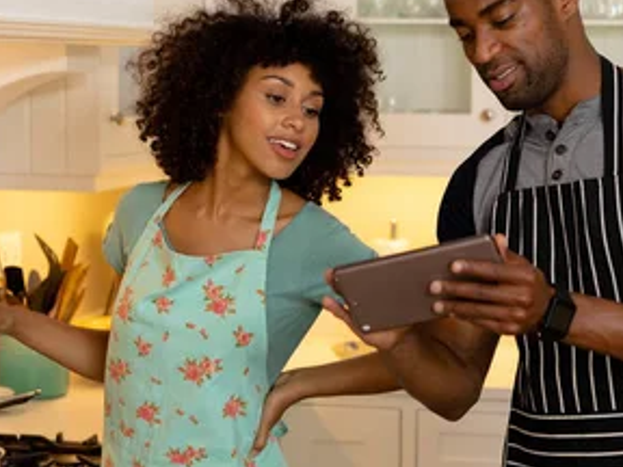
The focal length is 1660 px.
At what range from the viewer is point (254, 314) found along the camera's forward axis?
2.25 m

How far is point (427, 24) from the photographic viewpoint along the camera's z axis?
372 cm

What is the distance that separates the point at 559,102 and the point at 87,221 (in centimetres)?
189

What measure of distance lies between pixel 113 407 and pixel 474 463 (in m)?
1.38

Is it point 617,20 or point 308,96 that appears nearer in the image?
point 308,96

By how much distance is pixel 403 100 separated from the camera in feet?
12.2

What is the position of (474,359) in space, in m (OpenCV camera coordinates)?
(0.23, 0.18, 2.29)

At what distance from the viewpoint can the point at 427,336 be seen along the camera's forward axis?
2293 mm

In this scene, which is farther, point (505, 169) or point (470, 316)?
point (505, 169)

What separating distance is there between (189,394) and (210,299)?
0.13 m

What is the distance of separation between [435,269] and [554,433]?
41 centimetres

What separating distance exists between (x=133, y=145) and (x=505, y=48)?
4.79 feet

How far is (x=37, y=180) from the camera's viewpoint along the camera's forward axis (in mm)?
3204

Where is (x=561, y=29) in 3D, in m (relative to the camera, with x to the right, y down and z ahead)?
(0.32, -0.26, 2.12)

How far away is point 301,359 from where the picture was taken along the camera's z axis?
3.81 m

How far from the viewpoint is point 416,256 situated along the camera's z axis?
6.10 ft

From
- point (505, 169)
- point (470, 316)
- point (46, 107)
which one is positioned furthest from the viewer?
point (46, 107)

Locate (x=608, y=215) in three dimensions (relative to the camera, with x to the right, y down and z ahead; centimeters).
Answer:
(38, -2, 211)

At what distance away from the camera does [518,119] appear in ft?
7.44

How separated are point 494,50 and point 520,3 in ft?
0.22

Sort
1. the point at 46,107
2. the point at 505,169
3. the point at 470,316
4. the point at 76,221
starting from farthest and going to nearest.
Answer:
the point at 76,221
the point at 46,107
the point at 505,169
the point at 470,316

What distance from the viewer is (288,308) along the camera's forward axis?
7.54ft

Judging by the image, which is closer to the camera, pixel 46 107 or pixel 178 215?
pixel 178 215
